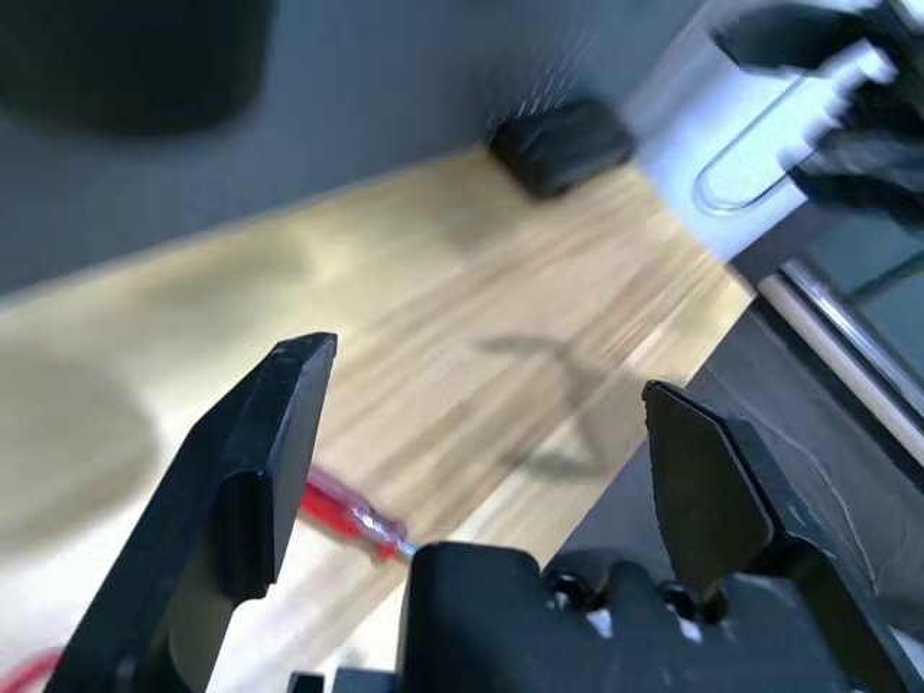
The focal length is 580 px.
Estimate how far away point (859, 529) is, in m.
1.509
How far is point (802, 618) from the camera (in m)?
0.063
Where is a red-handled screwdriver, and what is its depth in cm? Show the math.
Pixel: (341, 508)
Endpoints: (345, 536), (368, 501)
Size in the image = √((368 - 345)² + (536 - 501)²) = 42 px
Real size ≈ 2.1 cm
Distance = focal length × real size / size in the image = 580 × 2.1 / 42 = 29.0 cm
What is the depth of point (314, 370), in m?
0.106
